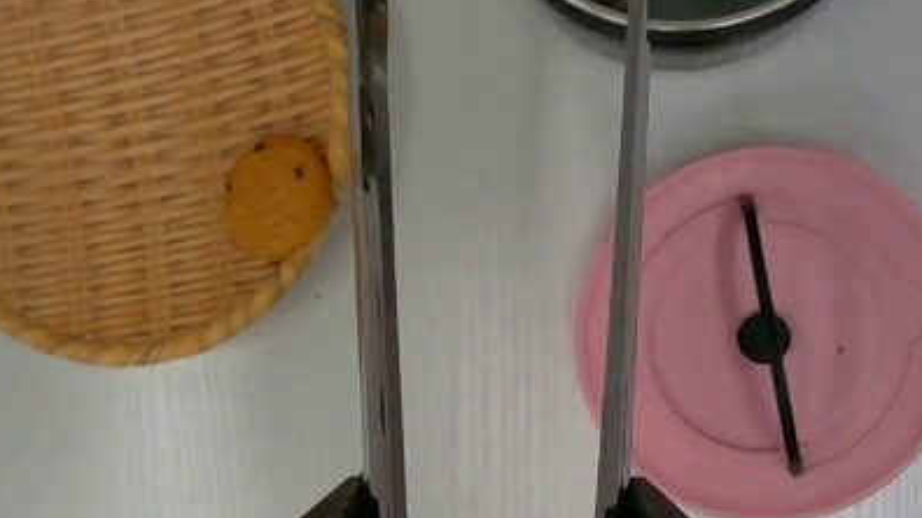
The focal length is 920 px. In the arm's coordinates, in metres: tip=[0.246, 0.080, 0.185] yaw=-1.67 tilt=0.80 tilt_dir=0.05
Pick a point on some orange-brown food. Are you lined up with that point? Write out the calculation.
Orange-brown food: pixel (278, 190)
Spot straight below the gripper: (575, 382)
Offset right in the image ≈ -0.096 m
Offset up in the image ≈ 0.064 m
Image right, in the arm's axes = (cos(yaw), sin(yaw)) = (cos(-1.67), sin(-1.67)) = (-0.099, -0.995)
Image up, in the arm's axes = (-sin(yaw), cos(yaw)) = (0.995, -0.099)
Move = offset right * image right + offset up * image up = -0.096 * (-0.099, -0.995) + 0.064 * (0.995, -0.099) = (0.073, 0.089) m
Goal = tip + move = (0.246, 0.080) + (0.073, 0.089) = (0.319, 0.169) m
Distance to move = sqrt(0.073^2 + 0.089^2) = 0.115 m
Lined up (within 0.02 m)? 0.115 >= 0.02, so no
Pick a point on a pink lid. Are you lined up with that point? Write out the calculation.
Pink lid: pixel (867, 290)
Spot straight below the gripper: (575, 382)
Offset right in the image ≈ 0.093 m
Offset up in the image ≈ 0.031 m
Image right, in the arm's axes = (cos(yaw), sin(yaw)) = (cos(-1.67), sin(-1.67)) = (-0.099, -0.995)
Image up, in the arm's axes = (-sin(yaw), cos(yaw)) = (0.995, -0.099)
Move = offset right * image right + offset up * image up = 0.093 * (-0.099, -0.995) + 0.031 * (0.995, -0.099) = (0.022, -0.096) m
Goal = tip + move = (0.246, 0.080) + (0.022, -0.096) = (0.268, -0.016) m
Distance to move = sqrt(0.022^2 + (-0.096)^2) = 0.098 m
Lined up (within 0.02 m)? 0.098 >= 0.02, so no
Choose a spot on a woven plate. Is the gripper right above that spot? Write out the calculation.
Woven plate: pixel (108, 15)
Spot straight below the gripper: (575, 382)
Offset right in the image ≈ -0.163 m
Offset up in the image ≈ 0.126 m
Image right, in the arm's axes = (cos(yaw), sin(yaw)) = (cos(-1.67), sin(-1.67)) = (-0.099, -0.995)
Image up, in the arm's axes = (-sin(yaw), cos(yaw)) = (0.995, -0.099)
Move = offset right * image right + offset up * image up = -0.163 * (-0.099, -0.995) + 0.126 * (0.995, -0.099) = (0.142, 0.150) m
Goal = tip + move = (0.246, 0.080) + (0.142, 0.150) = (0.388, 0.230) m
Distance to move = sqrt(0.142^2 + 0.150^2) = 0.207 m
Lined up (within 0.02 m)? 0.207 >= 0.02, so no
